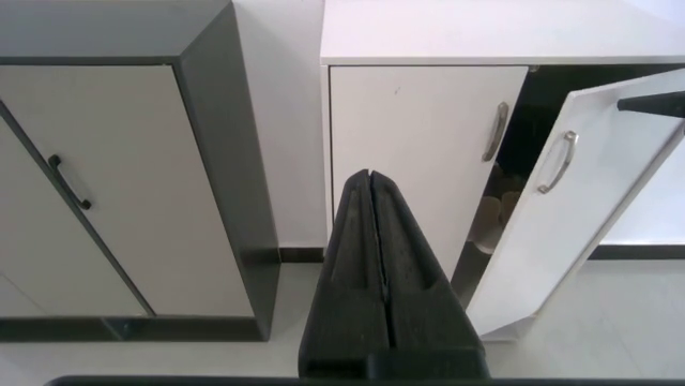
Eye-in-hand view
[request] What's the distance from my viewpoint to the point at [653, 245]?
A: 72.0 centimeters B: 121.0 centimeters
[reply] B
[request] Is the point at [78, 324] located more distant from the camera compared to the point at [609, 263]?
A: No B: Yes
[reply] A
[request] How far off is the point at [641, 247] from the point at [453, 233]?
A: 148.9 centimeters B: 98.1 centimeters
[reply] B
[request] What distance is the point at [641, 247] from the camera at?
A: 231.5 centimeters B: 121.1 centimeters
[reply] B
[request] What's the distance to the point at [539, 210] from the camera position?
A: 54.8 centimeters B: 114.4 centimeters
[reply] A
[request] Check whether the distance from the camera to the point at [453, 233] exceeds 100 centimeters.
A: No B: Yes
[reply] A
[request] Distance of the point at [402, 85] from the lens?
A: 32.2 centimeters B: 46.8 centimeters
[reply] B
